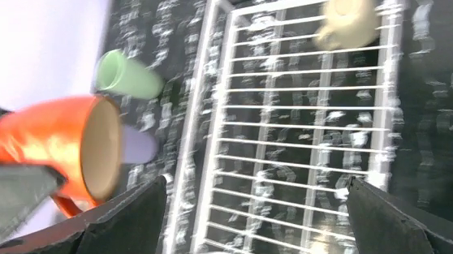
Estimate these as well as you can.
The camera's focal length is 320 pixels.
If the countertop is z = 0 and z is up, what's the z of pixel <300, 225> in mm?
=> 0 mm
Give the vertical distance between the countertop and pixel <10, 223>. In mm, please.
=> 350 mm
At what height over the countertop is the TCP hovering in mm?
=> 304 mm
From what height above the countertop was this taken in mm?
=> 431 mm
